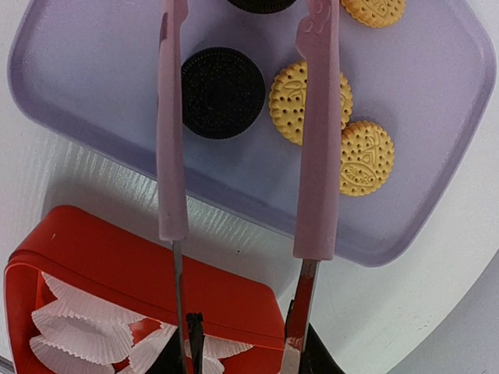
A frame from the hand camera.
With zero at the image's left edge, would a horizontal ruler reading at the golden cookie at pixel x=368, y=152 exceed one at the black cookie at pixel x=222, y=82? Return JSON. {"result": "yes"}
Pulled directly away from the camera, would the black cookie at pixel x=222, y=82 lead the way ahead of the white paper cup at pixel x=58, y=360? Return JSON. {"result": "no"}
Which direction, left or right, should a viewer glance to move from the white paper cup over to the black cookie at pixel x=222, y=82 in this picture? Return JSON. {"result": "right"}
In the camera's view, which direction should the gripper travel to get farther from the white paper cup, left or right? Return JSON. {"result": "right"}
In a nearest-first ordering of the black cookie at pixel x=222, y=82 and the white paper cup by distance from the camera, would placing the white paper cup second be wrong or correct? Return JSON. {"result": "correct"}
